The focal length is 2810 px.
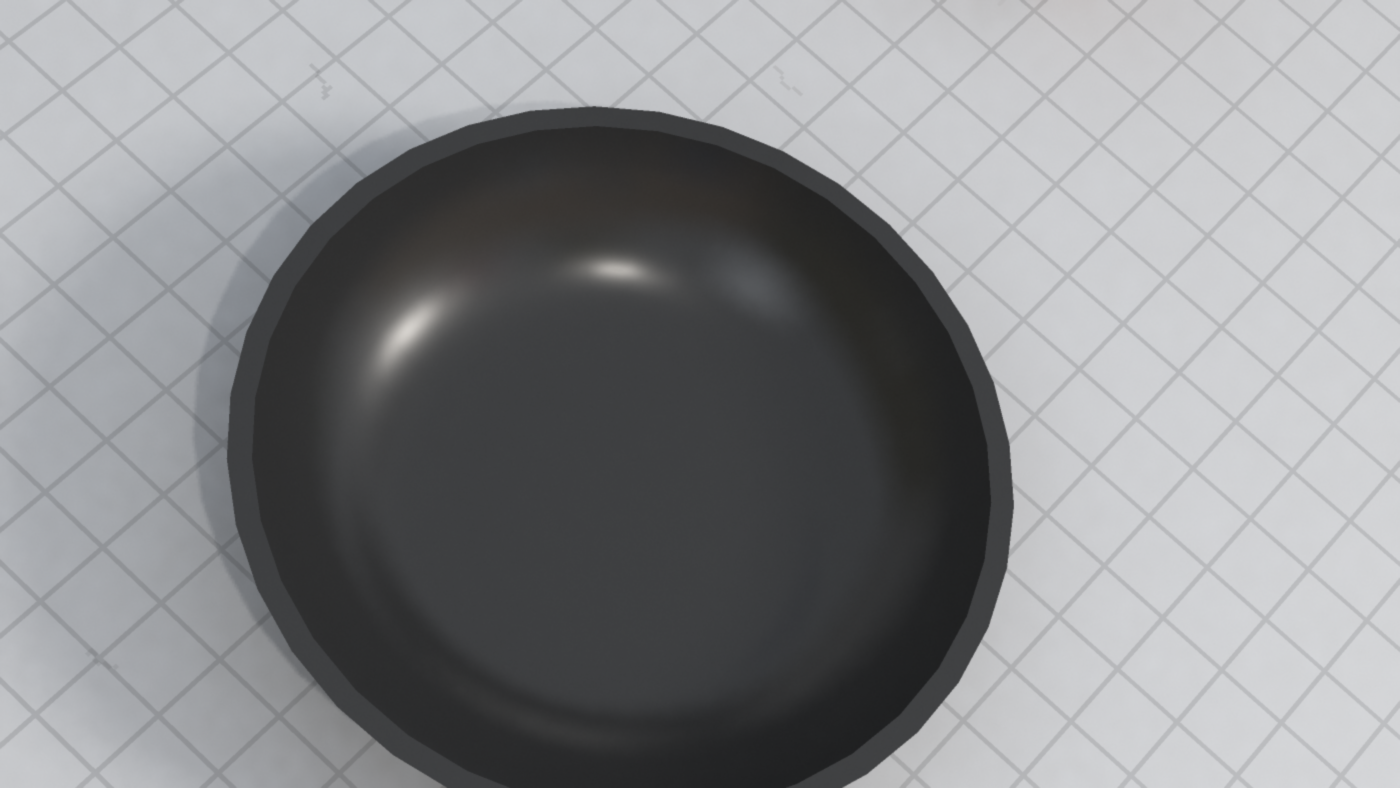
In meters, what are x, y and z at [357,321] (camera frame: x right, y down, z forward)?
(-0.044, -0.009, 0.359)

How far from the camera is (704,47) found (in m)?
0.401

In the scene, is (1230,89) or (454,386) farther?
(1230,89)

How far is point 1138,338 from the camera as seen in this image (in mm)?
395

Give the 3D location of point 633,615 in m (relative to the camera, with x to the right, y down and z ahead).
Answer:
(-0.008, 0.028, 0.358)

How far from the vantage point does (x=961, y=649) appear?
34.5 cm

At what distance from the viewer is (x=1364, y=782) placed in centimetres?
37.2

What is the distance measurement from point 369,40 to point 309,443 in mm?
68

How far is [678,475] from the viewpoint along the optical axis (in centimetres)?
36.7

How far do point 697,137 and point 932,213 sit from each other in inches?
1.74

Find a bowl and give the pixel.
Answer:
(619,462)

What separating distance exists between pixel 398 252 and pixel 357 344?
0.013 metres

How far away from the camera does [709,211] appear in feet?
1.227

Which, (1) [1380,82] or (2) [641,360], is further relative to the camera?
(1) [1380,82]

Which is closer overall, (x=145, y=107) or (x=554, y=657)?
(x=554, y=657)

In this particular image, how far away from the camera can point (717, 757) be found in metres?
0.346

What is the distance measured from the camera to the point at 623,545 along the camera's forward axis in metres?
0.362

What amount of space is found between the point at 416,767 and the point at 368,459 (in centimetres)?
4.9
